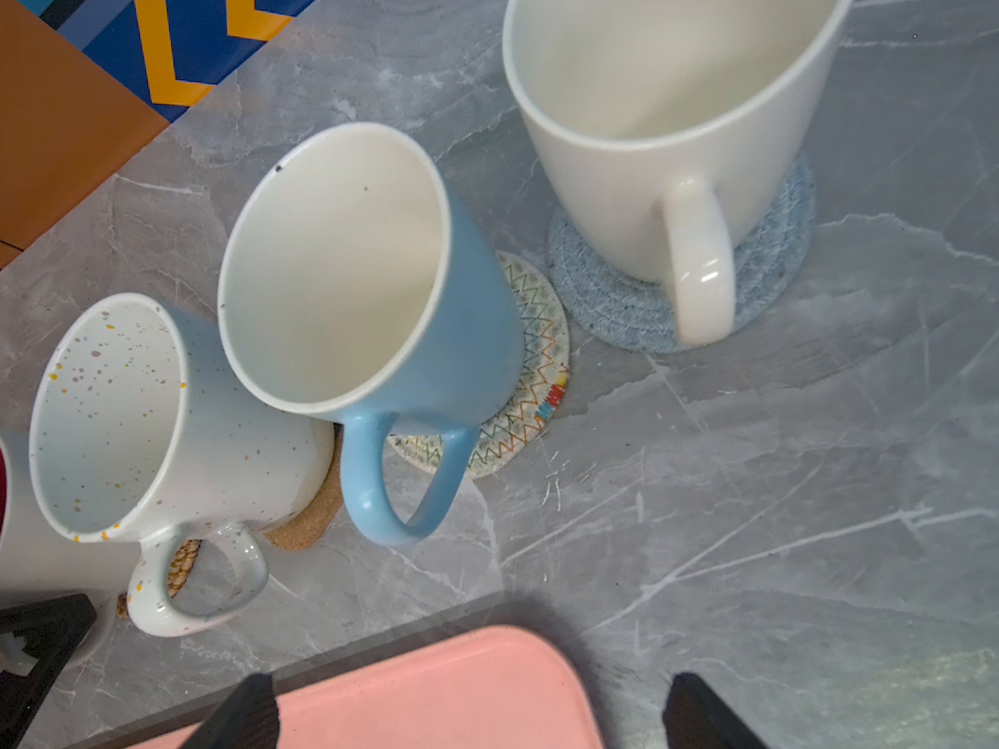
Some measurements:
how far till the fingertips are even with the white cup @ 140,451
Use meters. 0.144 m
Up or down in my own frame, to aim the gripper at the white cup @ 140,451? Down
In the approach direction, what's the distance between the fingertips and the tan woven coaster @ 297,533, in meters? 0.145 m
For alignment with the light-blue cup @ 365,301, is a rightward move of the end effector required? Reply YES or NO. NO
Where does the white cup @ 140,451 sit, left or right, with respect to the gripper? Left
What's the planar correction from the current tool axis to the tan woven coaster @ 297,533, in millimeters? 92 mm left, then 80 mm down
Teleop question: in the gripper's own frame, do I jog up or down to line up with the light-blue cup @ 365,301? Up
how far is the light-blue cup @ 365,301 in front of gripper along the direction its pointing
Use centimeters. 14.1 cm
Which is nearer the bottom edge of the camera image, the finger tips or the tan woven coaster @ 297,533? The finger tips
